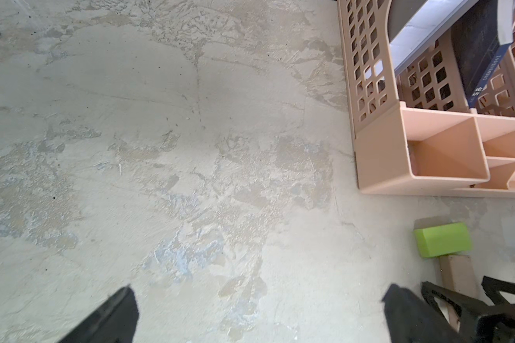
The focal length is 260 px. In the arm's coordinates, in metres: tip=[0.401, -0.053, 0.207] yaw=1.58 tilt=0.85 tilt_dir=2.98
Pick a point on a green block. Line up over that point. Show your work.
Green block: at (444, 239)
Going straight down, the gripper lands at: (235, 275)
Gap right in the image ≈ 0.237 m
Gap up in the image ≈ 0.034 m
Image right, in the arm's axes = (cos(yaw), sin(yaw)) = (cos(1.58), sin(1.58)) = (-0.009, 1.000)
Image up, in the arm's axes = (-sin(yaw), cos(yaw)) = (-1.000, -0.009)
Move = gap right * image right + gap up * image up = 0.237 * (-0.009, 1.000) + 0.034 * (-1.000, -0.009) = (-0.036, 0.237) m
Goal = tip + move = (0.401, -0.053) + (-0.036, 0.237) = (0.365, 0.184) m
Distance to move = sqrt((-0.036)^2 + 0.237^2) = 0.240 m
Lined up to begin with (within 0.02 m)? 0.240 >= 0.02, so no
